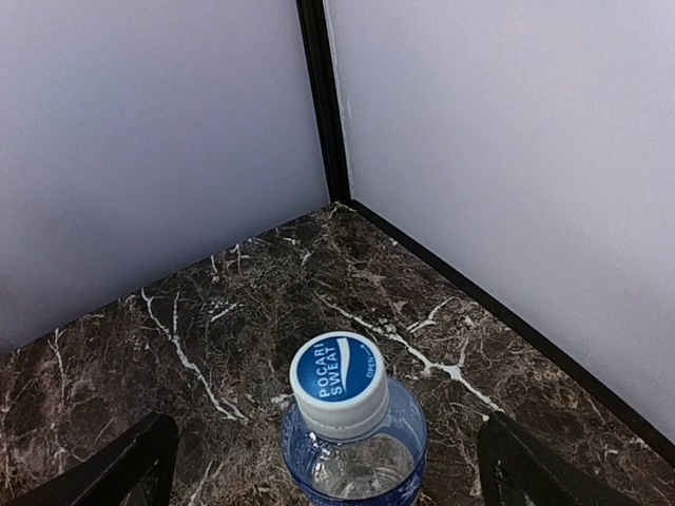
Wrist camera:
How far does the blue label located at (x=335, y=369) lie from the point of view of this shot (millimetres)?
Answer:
about 106mm
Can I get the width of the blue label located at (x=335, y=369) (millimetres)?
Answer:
about 24mm
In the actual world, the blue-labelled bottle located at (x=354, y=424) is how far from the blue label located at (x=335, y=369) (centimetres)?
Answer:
about 1.9cm
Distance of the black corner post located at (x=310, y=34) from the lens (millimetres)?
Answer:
about 473mm
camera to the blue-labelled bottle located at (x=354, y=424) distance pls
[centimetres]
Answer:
about 10.4cm
